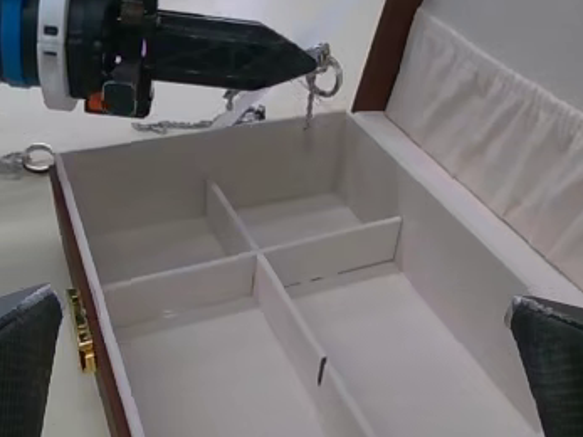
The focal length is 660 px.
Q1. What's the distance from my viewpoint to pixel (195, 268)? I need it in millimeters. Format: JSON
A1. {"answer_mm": 300}

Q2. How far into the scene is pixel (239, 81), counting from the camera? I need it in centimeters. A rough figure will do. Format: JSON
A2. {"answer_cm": 30}

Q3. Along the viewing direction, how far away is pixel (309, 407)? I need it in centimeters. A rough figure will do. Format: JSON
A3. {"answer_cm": 27}

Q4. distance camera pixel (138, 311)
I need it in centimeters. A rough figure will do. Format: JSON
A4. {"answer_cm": 30}

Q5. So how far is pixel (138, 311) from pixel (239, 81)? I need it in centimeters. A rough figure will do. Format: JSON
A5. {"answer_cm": 12}

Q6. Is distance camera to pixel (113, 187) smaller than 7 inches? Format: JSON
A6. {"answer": false}

